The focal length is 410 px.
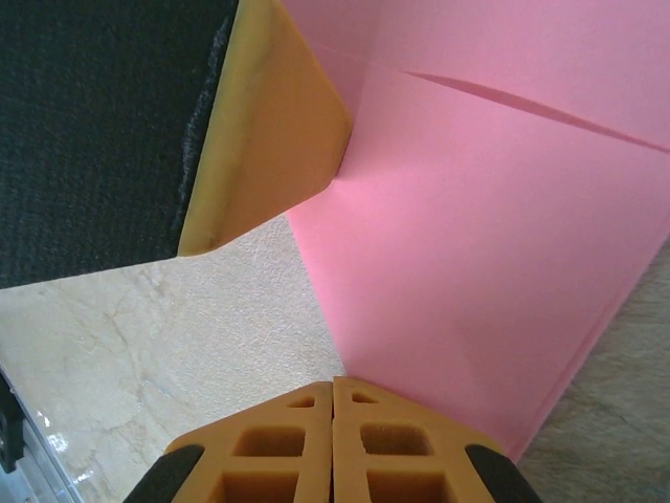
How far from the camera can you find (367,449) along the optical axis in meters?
0.073

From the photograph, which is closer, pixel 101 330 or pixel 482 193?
pixel 482 193

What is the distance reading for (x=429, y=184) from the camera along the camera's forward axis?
75 mm

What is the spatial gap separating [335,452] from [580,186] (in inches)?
2.13

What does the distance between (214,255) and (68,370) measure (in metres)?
0.153

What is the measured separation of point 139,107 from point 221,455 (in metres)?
0.049

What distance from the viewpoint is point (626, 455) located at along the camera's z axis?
2.51 inches

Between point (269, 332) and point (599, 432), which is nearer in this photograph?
point (599, 432)

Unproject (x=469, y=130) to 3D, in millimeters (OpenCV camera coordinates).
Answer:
(23, -20, 69)

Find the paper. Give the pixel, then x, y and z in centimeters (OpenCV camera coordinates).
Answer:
(492, 231), at (2.7, -0.3, 7.0)

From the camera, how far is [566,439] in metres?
0.069

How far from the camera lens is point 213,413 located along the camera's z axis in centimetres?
13.4

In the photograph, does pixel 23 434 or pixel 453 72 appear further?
pixel 23 434

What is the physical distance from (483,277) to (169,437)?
140mm

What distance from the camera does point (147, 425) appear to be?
0.167 metres

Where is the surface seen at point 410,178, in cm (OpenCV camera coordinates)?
(1.5, -1.3, 7.7)

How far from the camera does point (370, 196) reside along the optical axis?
83 millimetres

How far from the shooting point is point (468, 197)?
0.233 feet
